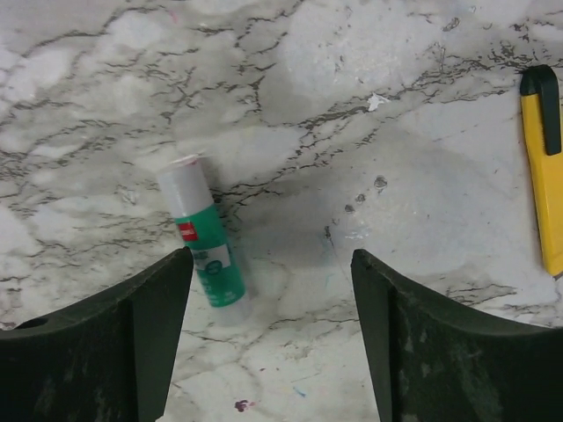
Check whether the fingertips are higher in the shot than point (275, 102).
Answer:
No.
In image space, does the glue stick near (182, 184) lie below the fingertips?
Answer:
No.
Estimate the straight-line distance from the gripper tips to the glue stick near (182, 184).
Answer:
Something like 5.2 cm.
